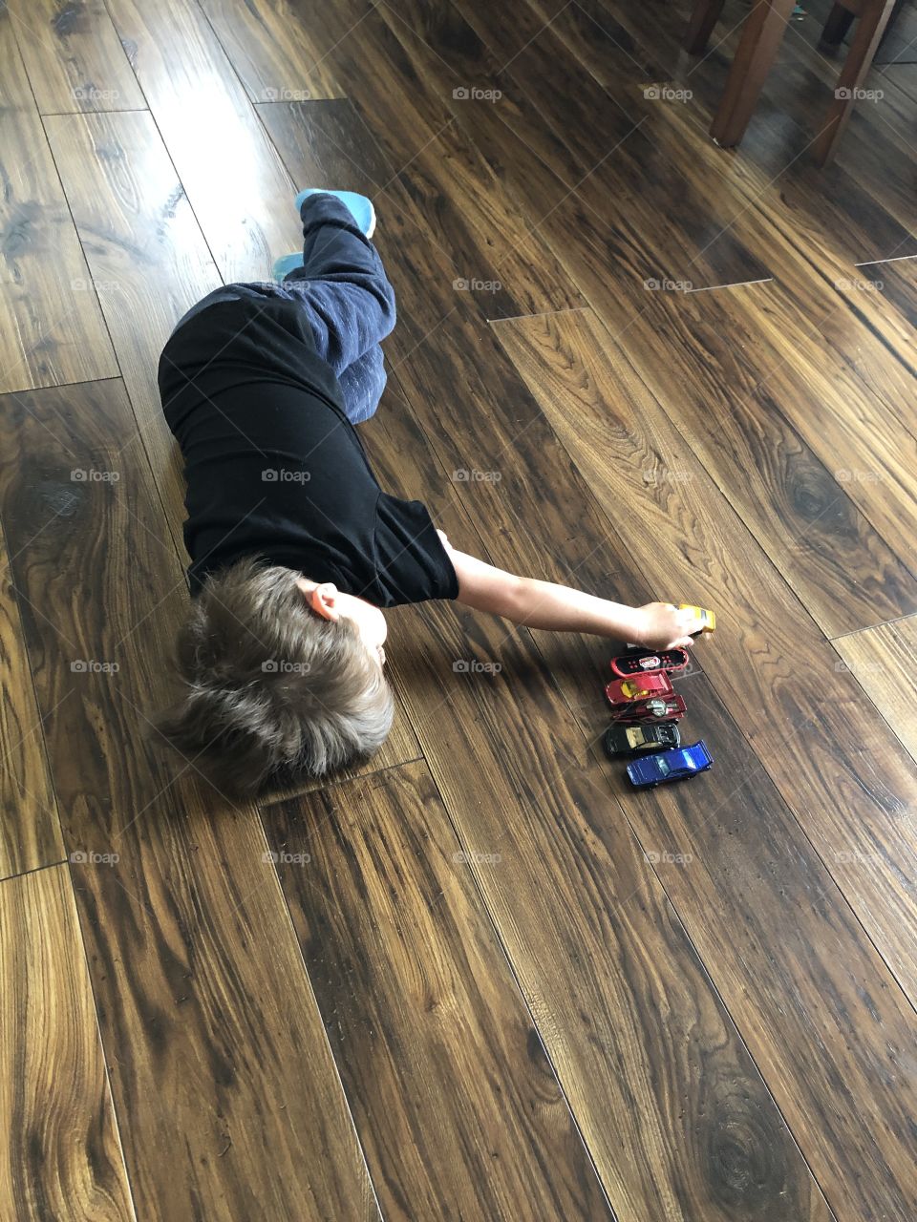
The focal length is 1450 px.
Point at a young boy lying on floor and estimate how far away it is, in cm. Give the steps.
Location: (312, 523)
Edges: (297, 196), (336, 768)
Apparent size = sqrt((336 - 297)^2 + (768 - 196)^2) = 573 px
Real size ≈ 62.0 cm
Depth = focal length * real size / apparent size = 1450 * 62.0 / 573 = 156.9 cm
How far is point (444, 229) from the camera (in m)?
2.071
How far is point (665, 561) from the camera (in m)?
1.784
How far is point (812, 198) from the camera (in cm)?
218.2
